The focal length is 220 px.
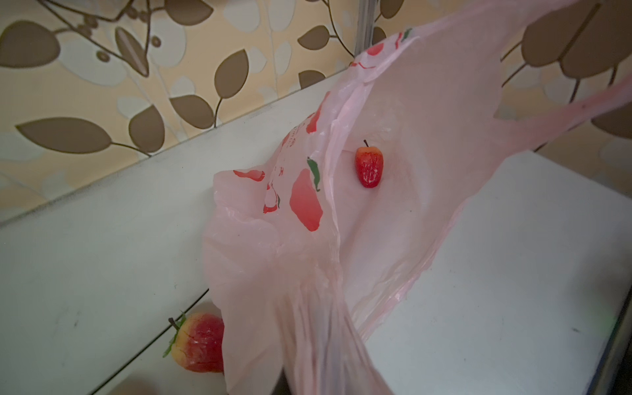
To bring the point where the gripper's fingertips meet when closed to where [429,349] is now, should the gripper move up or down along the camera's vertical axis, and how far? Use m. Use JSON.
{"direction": "down", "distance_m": 0.118}

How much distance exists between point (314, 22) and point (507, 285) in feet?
2.200

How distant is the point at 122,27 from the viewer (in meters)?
0.380

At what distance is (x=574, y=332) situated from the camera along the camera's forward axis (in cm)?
26.5

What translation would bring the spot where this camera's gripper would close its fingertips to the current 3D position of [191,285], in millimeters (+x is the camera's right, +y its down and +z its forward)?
(-179, 68, 225)

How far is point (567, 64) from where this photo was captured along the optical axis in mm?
403

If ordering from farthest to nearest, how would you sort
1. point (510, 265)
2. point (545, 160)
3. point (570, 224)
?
point (545, 160)
point (570, 224)
point (510, 265)

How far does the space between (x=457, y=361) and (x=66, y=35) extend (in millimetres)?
701

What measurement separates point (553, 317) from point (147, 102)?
749 mm

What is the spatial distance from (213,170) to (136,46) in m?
0.243

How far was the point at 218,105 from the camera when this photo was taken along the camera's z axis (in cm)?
55.1

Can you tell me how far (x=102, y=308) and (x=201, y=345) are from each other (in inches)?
7.67

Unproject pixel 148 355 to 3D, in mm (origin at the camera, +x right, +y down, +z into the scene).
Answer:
(-202, 177, 265)

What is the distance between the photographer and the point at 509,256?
0.322 metres

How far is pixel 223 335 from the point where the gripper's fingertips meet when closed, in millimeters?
194

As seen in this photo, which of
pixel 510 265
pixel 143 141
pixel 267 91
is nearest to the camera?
pixel 510 265

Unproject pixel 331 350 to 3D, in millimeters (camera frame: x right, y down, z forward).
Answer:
(6, 51, 78)

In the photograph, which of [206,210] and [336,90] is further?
[206,210]

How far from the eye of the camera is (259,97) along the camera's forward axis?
1.993ft

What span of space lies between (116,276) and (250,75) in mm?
479

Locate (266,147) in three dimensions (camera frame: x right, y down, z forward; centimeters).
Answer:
(-11.0, -10.4, 49.4)

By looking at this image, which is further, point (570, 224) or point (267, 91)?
point (267, 91)

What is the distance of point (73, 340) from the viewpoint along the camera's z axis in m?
0.284

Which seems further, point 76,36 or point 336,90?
point 76,36

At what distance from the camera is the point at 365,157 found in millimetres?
396

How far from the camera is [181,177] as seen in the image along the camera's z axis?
1.483 feet

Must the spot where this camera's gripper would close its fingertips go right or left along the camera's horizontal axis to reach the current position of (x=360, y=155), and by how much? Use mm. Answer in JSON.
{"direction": "right", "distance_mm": 82}
